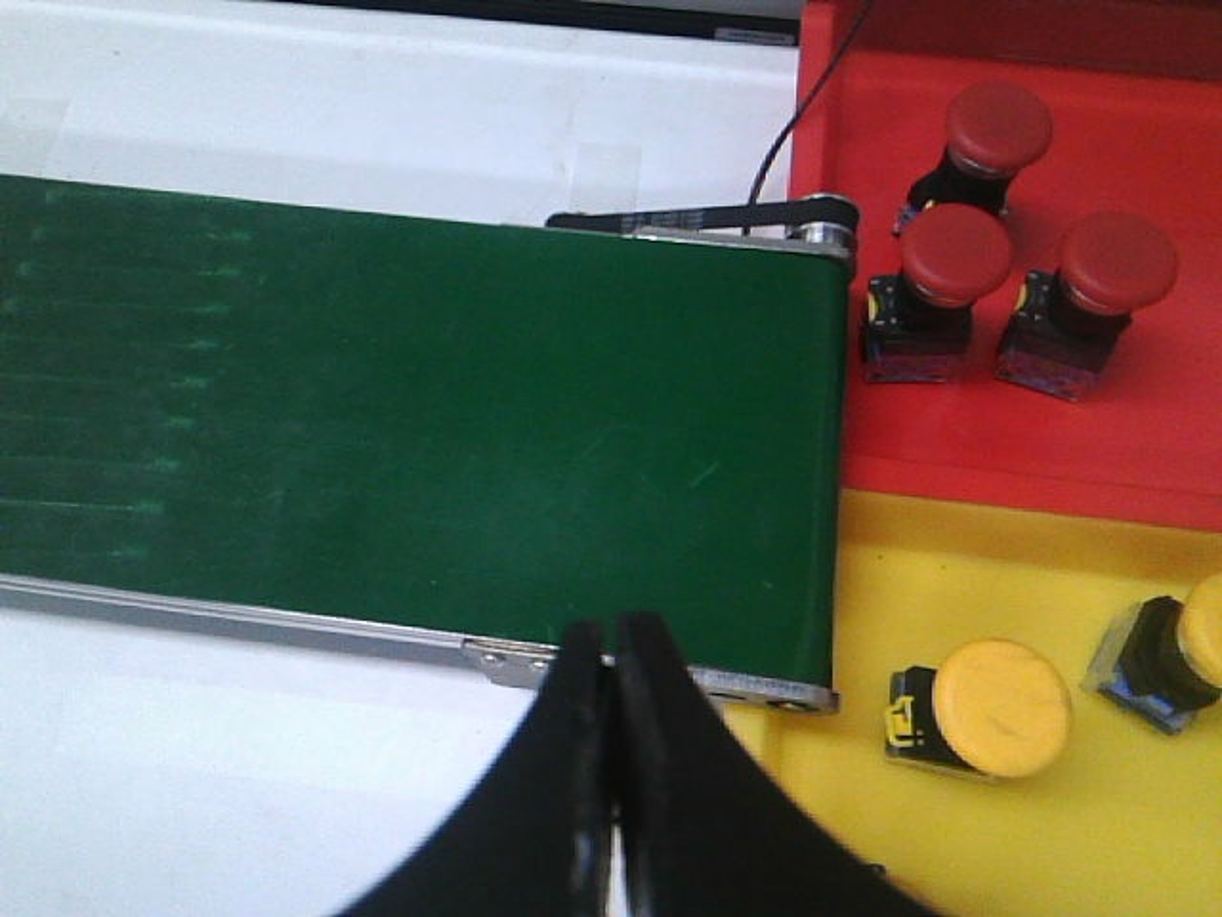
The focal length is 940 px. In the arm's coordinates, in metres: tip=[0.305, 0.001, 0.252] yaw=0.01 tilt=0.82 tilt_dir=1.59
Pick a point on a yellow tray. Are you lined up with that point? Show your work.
Yellow tray: at (1110, 835)
Where the gripper would land if lowered vertically: (638, 834)
Gap right in the image ≈ 0.158 m
Gap up in the image ≈ -0.003 m
Image right, in the arm's axes = (cos(yaw), sin(yaw)) = (cos(0.01), sin(0.01)) = (1.000, 0.010)
Image up, in the arm's axes = (-sin(yaw), cos(yaw)) = (-0.010, 1.000)
Move = gap right · image right + gap up · image up = 0.158 · (1.000, 0.010) + (-0.003) · (-0.010, 1.000) = (0.158, -0.001) m
Target = tip + move = (0.305, 0.001) + (0.158, -0.001) = (0.463, 0.000) m
Length of the move = √(0.158² + (-0.001)²) = 0.158 m
Lined up (within 0.02 m)? 0.158 ≥ 0.02, so no
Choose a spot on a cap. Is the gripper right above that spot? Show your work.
Cap: at (999, 696)
Where the gripper would land if lowered vertically: (638, 834)
Gap right in the image ≈ 0.102 m
Gap up in the image ≈ 0.029 m
Image right, in the arm's axes = (cos(yaw), sin(yaw)) = (cos(0.01), sin(0.01)) = (1.000, 0.010)
Image up, in the arm's axes = (-sin(yaw), cos(yaw)) = (-0.010, 1.000)
Move = gap right · image right + gap up · image up = 0.102 · (1.000, 0.010) + 0.029 · (-0.010, 1.000) = (0.102, 0.030) m
Target = tip + move = (0.305, 0.001) + (0.102, 0.030) = (0.407, 0.031) m
Length of the move = √(0.102² + 0.030²) = 0.106 m
Lined up (within 0.02 m)? 0.106 ≥ 0.02, so no
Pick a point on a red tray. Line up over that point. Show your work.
Red tray: at (1135, 449)
Where the gripper would land if lowered vertically: (638, 834)
Gap right in the image ≈ 0.198 m
Gap up in the image ≈ 0.135 m
Image right, in the arm's axes = (cos(yaw), sin(yaw)) = (cos(0.01), sin(0.01)) = (1.000, 0.010)
Image up, in the arm's axes = (-sin(yaw), cos(yaw)) = (-0.010, 1.000)
Move = gap right · image right + gap up · image up = 0.198 · (1.000, 0.010) + 0.135 · (-0.010, 1.000) = (0.197, 0.137) m
Target = tip + move = (0.305, 0.001) + (0.197, 0.137) = (0.502, 0.138) m
Length of the move = √(0.197² + 0.137²) = 0.240 m
Lined up before the move (within 0.02 m)? 0.240 ≥ 0.02, so no
